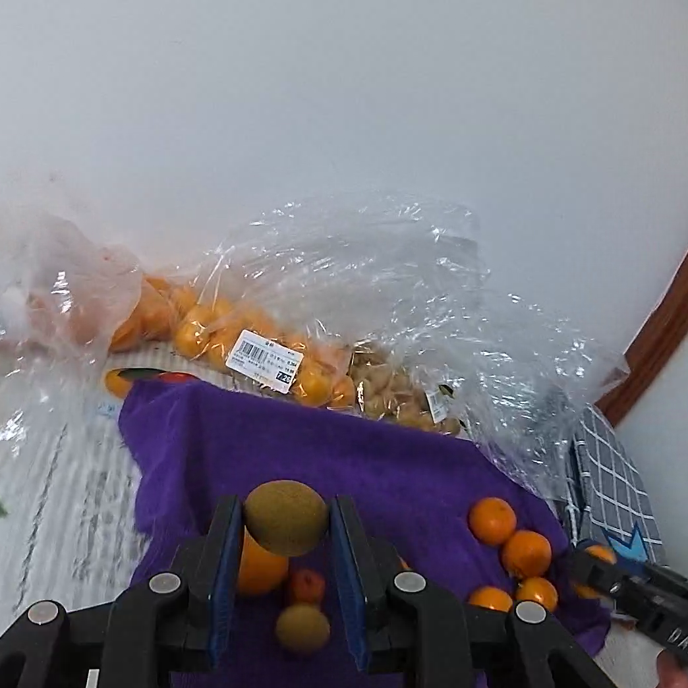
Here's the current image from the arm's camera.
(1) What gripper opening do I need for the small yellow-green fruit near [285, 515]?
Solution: 25 mm
